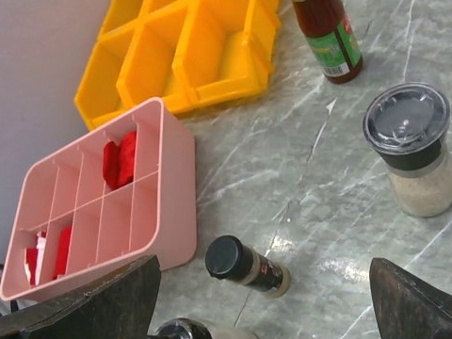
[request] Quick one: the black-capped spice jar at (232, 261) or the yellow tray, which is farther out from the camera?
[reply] The yellow tray
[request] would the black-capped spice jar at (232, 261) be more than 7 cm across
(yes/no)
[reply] No
